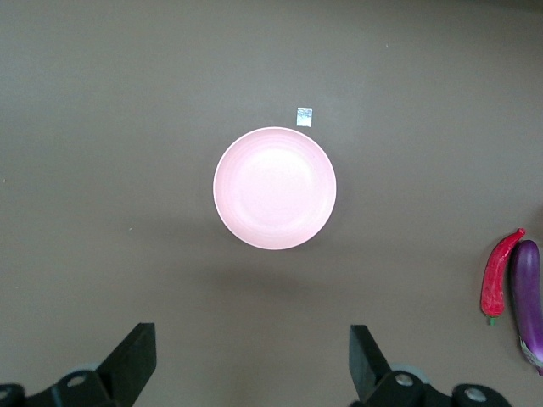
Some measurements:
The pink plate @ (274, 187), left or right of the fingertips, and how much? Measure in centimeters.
1.0 cm to the right.

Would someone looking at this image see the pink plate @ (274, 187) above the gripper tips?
Yes.

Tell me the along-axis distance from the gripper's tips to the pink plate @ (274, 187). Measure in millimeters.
390 mm.

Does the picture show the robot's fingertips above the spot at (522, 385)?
Yes.

